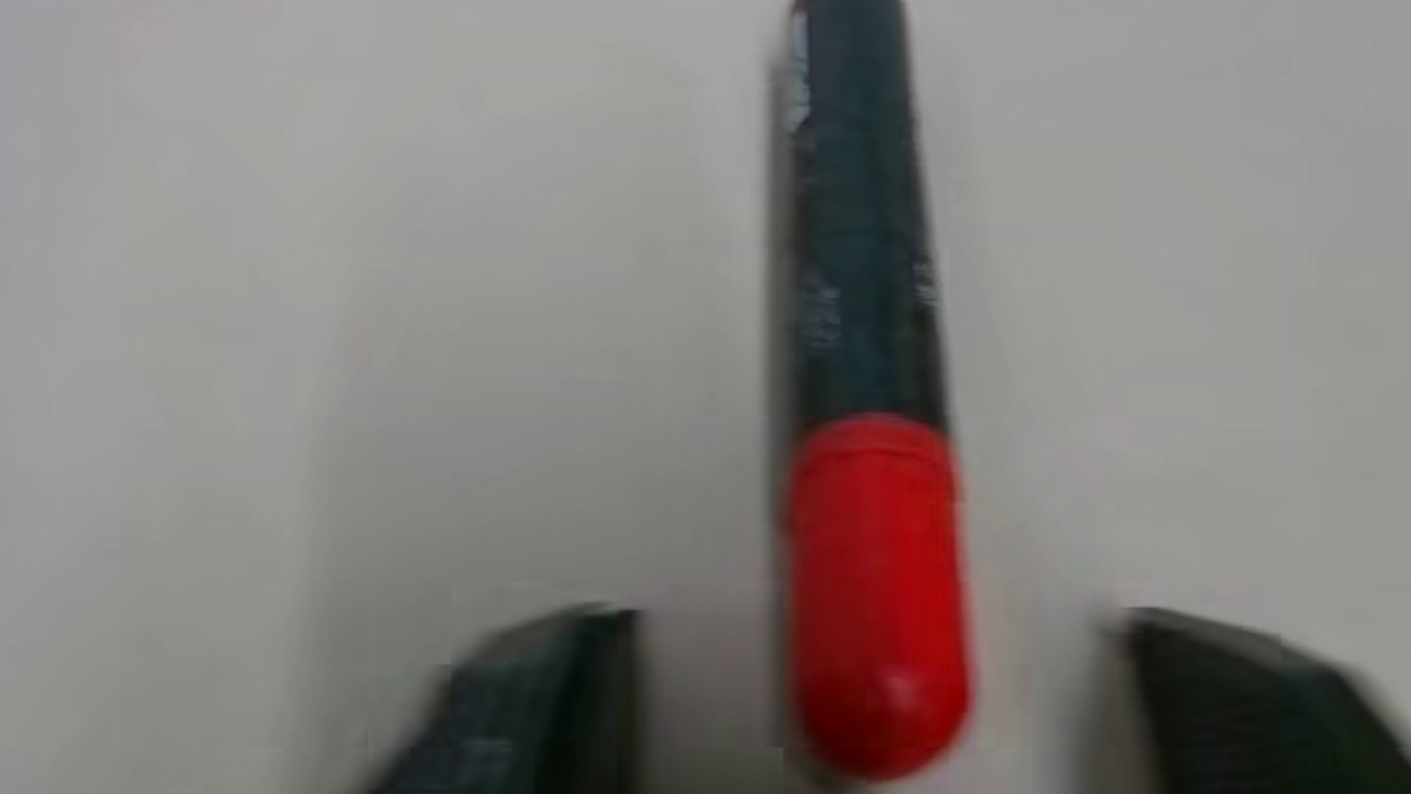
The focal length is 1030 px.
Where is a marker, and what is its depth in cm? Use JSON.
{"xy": [877, 649], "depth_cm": 8.1}
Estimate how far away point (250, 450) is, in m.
0.113
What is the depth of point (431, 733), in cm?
7.0
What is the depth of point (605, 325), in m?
0.122
